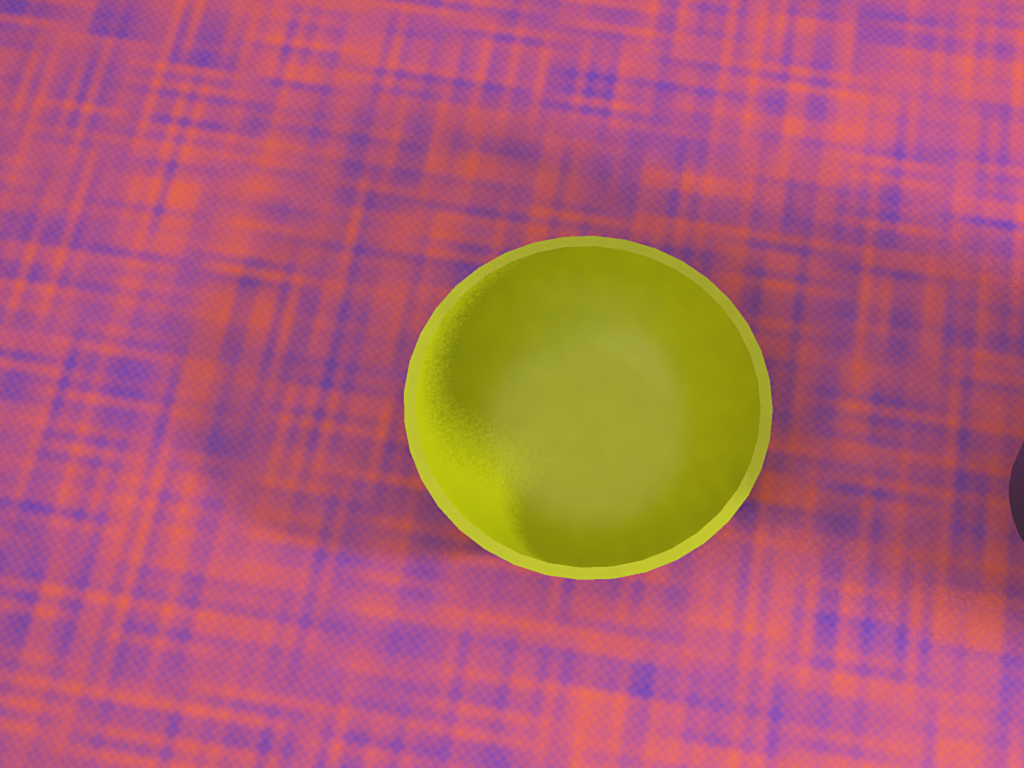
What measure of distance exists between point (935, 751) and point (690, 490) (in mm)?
89

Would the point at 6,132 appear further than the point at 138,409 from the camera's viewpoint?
Yes

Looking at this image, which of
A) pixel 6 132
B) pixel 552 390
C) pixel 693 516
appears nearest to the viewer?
pixel 693 516

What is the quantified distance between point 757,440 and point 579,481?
5.1 cm

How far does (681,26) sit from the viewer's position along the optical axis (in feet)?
1.506

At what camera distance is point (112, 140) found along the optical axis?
44.6cm

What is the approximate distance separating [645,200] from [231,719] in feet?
0.607

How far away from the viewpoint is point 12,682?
387 millimetres

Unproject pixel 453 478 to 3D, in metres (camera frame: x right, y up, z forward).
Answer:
(-0.015, -0.024, 0.388)

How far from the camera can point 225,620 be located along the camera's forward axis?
1.287 feet

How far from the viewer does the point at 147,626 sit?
392 millimetres

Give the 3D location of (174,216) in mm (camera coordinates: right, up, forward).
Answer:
(-98, 49, 437)

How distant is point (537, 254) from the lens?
39.7 cm

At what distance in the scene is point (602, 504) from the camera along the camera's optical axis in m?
0.399

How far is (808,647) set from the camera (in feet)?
1.273

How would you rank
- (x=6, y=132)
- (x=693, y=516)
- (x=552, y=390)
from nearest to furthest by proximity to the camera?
1. (x=693, y=516)
2. (x=552, y=390)
3. (x=6, y=132)

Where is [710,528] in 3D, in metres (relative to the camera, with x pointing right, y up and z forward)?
(0.049, -0.035, 0.368)

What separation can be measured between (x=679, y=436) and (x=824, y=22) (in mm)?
145

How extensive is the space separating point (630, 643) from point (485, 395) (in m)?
0.077

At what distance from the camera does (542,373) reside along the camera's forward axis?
413mm

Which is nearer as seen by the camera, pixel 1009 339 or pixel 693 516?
pixel 693 516

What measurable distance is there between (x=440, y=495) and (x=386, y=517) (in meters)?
0.035
